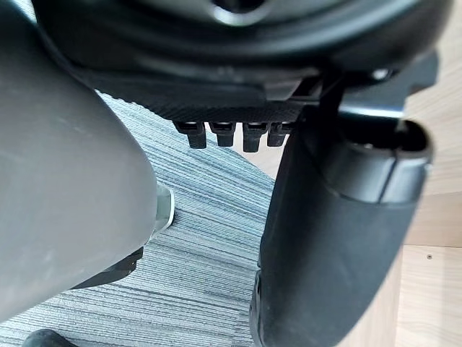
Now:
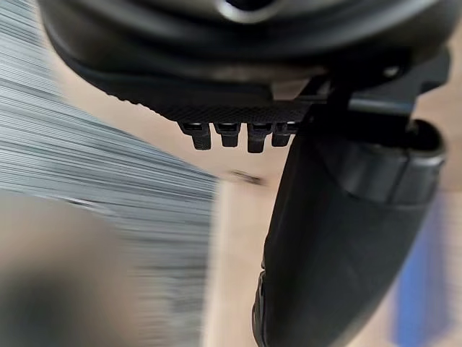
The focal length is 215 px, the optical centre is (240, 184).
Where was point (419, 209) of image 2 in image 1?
on the gripper
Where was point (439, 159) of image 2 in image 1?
on the gripper
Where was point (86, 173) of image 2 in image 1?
[186, 181]
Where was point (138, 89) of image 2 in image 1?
on the gripper
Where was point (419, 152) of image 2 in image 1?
on the gripper
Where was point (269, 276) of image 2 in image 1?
on the gripper
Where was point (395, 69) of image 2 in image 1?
on the gripper
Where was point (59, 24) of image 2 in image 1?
on the gripper
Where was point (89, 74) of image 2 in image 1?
on the gripper
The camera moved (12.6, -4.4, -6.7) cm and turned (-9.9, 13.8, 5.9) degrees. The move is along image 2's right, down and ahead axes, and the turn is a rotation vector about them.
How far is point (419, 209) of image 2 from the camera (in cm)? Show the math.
Match in image 1: it moves with the camera, so can't triangulate
Depth ~ 4.5 cm
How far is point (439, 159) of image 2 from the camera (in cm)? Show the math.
Match in image 1: it moves with the camera, so can't triangulate
Depth ~ 4.1 cm
